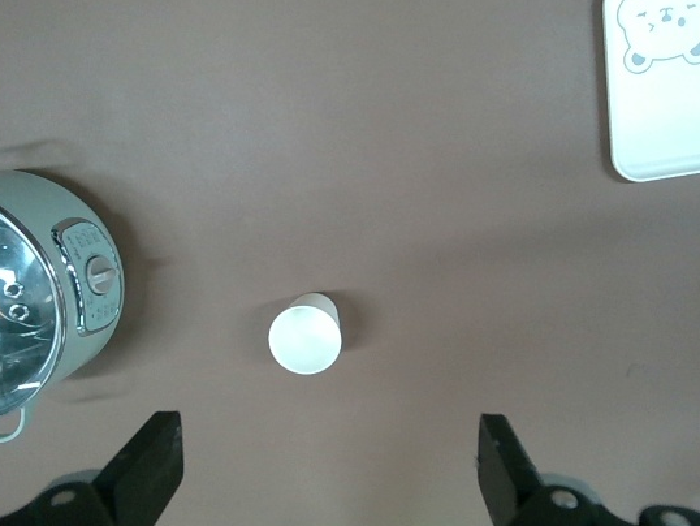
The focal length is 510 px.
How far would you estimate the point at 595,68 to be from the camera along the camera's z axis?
0.536 metres

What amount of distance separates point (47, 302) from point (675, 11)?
729mm

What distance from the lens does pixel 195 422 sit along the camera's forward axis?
2.163 feet

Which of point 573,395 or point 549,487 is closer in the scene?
point 549,487

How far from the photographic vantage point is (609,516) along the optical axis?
4.13 inches

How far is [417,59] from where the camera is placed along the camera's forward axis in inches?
21.40

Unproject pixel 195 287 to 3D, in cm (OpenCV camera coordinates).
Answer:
(-18.7, 2.9, 61.7)

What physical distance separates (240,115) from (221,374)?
318mm

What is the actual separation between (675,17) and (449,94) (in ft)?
0.822

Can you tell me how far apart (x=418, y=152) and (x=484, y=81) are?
0.105 m

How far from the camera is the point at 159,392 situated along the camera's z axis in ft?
2.139

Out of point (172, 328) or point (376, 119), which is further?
point (172, 328)

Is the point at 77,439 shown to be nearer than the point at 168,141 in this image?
No

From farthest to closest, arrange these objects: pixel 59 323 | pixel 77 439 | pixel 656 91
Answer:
1. pixel 77 439
2. pixel 656 91
3. pixel 59 323

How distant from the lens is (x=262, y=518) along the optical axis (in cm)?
68.7

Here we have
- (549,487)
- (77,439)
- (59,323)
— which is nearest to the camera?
(549,487)

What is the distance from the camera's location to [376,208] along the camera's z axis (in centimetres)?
58.4

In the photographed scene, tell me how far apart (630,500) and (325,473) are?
40.0 cm

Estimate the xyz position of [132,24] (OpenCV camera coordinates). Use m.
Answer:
(-0.240, -0.263, 0.550)

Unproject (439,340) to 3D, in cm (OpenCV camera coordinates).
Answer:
(10.9, 9.4, 61.7)

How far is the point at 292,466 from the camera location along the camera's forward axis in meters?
0.667

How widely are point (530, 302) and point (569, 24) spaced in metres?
0.314

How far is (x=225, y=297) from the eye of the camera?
0.618 meters
